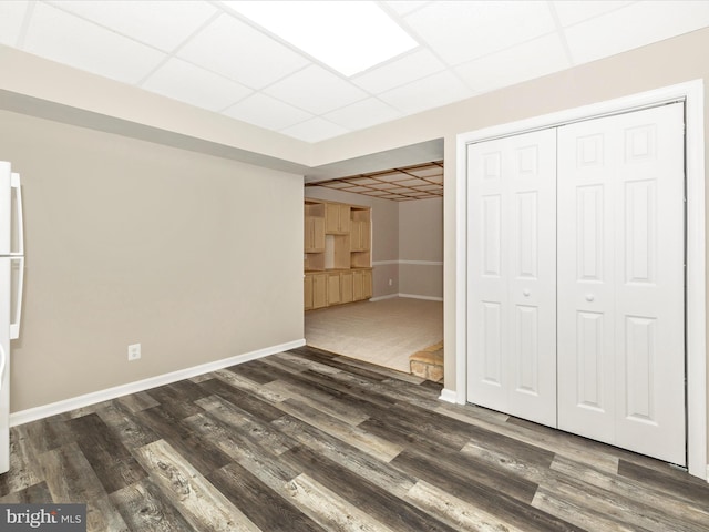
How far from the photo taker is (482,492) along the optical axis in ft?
6.18

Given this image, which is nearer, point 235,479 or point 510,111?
point 235,479

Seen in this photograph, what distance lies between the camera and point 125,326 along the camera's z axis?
10.4 feet

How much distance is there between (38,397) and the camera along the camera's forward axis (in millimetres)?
2701

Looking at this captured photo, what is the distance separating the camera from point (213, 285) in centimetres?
379

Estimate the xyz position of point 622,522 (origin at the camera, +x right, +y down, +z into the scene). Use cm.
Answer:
(127, 121, 167)

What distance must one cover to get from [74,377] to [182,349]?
0.87 m

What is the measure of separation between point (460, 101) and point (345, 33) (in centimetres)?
129

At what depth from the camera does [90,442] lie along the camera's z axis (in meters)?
2.35

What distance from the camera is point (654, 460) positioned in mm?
2168

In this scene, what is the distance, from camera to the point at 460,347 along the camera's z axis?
3010mm

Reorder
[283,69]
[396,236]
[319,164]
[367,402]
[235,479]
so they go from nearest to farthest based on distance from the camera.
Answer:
[235,479], [283,69], [367,402], [319,164], [396,236]

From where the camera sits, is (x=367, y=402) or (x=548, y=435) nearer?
(x=548, y=435)

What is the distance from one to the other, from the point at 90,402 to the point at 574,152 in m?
4.22

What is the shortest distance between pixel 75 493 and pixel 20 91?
8.10ft

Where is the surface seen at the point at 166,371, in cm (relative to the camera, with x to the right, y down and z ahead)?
(-182, 103, 343)

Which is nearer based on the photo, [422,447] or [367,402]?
[422,447]

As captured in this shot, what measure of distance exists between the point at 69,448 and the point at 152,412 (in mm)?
562

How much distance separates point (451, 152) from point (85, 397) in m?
3.68

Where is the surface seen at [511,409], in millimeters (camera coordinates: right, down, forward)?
(1224, 1121, 2758)

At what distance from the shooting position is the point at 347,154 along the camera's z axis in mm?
3832

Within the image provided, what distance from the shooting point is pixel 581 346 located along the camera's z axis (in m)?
2.45

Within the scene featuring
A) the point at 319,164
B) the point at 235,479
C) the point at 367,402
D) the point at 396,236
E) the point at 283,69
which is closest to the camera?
the point at 235,479
